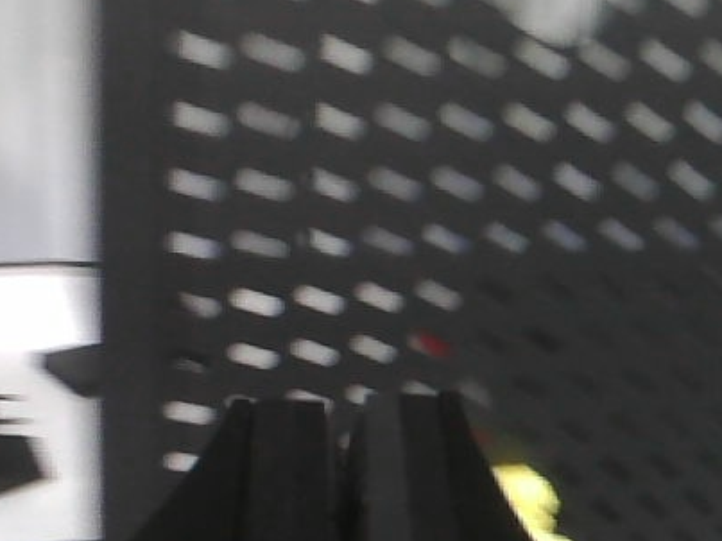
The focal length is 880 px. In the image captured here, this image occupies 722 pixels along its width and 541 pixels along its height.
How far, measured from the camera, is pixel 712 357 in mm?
265

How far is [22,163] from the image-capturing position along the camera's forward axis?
3.045 ft

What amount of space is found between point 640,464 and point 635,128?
10.8cm

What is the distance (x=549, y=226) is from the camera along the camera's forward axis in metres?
0.23

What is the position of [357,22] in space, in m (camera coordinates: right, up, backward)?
(-0.001, 0.057, -0.200)

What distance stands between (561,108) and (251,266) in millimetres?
87

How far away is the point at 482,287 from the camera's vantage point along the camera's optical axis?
0.778 ft

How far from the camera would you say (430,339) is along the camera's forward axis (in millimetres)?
240

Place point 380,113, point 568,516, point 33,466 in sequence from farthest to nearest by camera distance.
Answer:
point 33,466, point 568,516, point 380,113

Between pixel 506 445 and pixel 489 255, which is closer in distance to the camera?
pixel 489 255

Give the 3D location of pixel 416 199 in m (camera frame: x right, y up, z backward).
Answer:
(0.014, 0.018, -0.223)

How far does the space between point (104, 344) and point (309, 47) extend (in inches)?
3.47

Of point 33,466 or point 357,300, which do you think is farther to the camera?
point 33,466

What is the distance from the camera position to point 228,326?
0.22m

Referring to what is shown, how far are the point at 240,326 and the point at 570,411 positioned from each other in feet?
0.33

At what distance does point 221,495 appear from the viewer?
0.287 ft

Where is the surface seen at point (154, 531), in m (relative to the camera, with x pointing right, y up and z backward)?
(-0.019, -0.024, -0.083)

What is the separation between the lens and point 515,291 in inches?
9.44

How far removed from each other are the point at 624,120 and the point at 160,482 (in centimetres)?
15.3

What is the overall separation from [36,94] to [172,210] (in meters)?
0.77

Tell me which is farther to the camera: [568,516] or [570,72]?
[568,516]

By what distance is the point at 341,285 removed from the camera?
0.747 feet

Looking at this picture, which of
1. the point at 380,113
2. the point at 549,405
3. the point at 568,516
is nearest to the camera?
the point at 380,113
